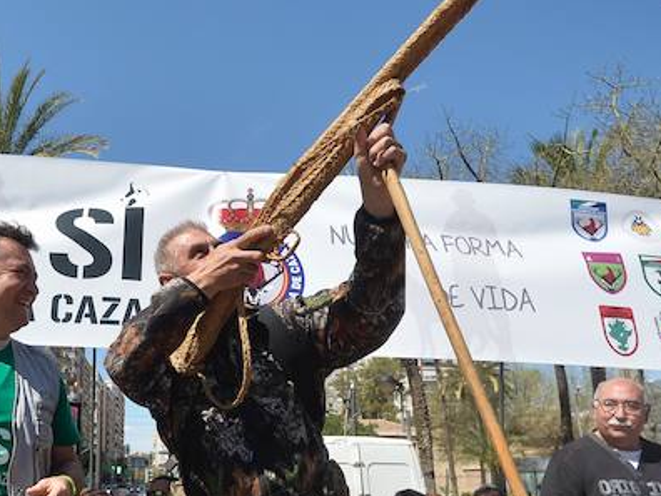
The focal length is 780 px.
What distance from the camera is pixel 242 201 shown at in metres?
6.54

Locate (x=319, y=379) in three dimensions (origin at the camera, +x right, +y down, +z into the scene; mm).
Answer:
(-41, 442, 2597)

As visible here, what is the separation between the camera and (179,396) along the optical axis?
2.40m

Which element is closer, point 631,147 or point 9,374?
point 9,374

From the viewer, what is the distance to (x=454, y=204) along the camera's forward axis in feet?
22.6

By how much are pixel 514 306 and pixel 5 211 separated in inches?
165

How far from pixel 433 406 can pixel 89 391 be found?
17.7 metres

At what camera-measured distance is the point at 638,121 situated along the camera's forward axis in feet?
27.5

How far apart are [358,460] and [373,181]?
553 inches

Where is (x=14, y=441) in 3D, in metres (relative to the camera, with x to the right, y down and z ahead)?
(-0.96, 0.58, 2.23)

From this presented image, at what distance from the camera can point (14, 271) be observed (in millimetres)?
2389

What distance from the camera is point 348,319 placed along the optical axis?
8.45 ft

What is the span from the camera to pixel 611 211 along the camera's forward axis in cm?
720

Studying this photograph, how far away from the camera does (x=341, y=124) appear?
93.3 inches

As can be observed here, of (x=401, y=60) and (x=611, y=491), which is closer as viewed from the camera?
(x=401, y=60)

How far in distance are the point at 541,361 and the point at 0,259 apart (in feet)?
16.3

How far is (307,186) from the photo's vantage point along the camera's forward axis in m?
2.38

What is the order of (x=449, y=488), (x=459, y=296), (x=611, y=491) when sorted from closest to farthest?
(x=611, y=491), (x=459, y=296), (x=449, y=488)

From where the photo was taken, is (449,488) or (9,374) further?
(449,488)

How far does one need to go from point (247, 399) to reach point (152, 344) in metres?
0.36

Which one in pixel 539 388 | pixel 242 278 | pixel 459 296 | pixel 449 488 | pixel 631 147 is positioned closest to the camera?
pixel 242 278

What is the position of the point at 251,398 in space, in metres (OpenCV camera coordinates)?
(-0.25, 0.47, 2.39)

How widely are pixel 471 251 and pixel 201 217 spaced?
7.40ft
